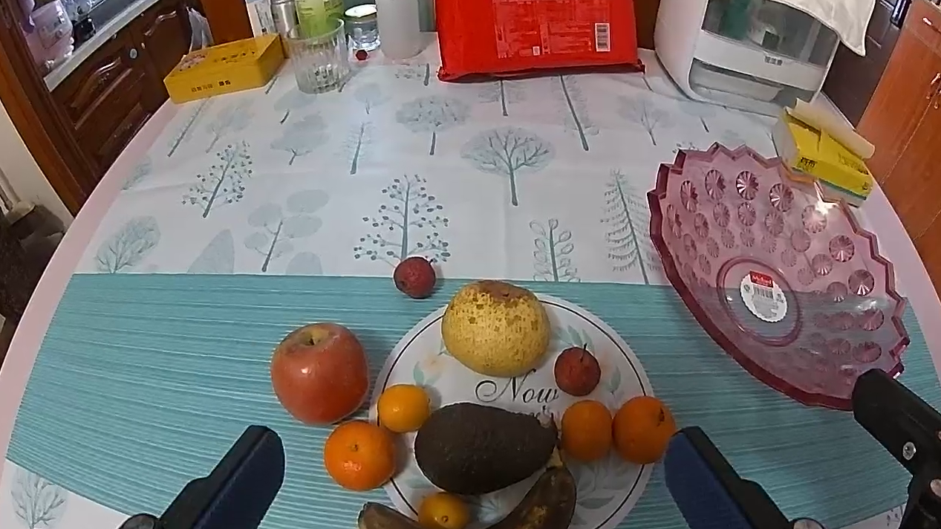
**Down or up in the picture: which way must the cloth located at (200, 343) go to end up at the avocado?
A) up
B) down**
B

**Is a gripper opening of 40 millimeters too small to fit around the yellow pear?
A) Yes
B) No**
A

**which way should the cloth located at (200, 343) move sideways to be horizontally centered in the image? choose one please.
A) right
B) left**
A

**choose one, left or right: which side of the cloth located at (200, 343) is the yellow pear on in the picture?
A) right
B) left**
A

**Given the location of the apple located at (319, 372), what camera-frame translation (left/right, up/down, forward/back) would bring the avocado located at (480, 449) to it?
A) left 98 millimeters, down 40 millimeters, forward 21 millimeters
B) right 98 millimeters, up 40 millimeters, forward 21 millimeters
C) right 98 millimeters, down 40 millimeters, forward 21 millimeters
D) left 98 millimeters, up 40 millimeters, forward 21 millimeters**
D

